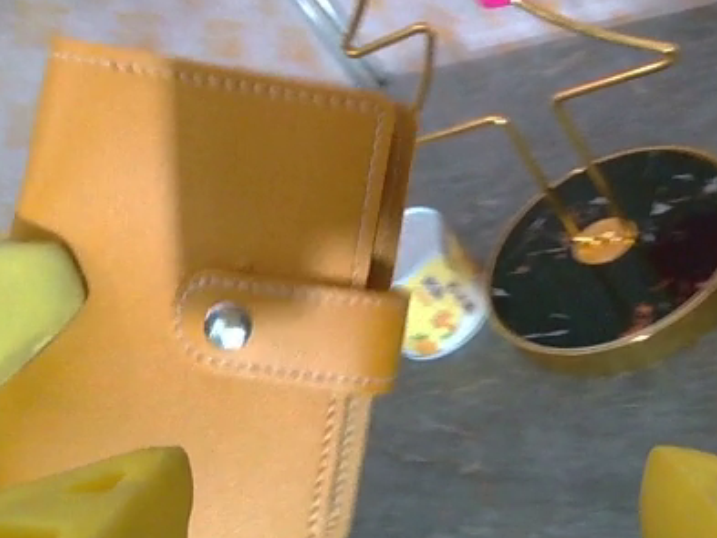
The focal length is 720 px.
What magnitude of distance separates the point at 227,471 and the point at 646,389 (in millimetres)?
242

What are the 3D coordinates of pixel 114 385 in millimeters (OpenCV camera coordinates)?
(-51, 24, 156)

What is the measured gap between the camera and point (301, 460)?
0.16 metres

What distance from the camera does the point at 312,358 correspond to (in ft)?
0.50

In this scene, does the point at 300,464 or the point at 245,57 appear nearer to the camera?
the point at 300,464

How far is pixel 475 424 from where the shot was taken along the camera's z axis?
1.280 feet

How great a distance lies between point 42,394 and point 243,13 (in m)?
0.72

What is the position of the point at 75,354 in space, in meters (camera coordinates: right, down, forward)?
(-0.059, 0.018, 0.155)

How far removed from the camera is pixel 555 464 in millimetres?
341

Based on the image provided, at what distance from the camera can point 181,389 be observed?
6.15 inches

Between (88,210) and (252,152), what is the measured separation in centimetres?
3.6

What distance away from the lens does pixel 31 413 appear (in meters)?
0.16

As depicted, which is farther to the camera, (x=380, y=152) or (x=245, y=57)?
(x=245, y=57)

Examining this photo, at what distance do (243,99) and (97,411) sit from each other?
7.2 cm

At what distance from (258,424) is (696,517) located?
0.328 ft

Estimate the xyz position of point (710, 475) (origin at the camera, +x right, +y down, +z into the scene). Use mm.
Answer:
(40, 23, 80)

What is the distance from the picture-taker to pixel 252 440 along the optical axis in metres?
0.16

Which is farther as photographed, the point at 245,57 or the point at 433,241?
the point at 245,57

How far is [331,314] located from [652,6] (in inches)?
21.63

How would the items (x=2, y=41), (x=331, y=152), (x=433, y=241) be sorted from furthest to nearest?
1. (x=2, y=41)
2. (x=433, y=241)
3. (x=331, y=152)

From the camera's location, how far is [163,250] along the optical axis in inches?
5.92

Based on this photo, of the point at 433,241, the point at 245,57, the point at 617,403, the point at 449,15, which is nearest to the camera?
the point at 617,403

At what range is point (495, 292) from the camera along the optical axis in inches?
16.53
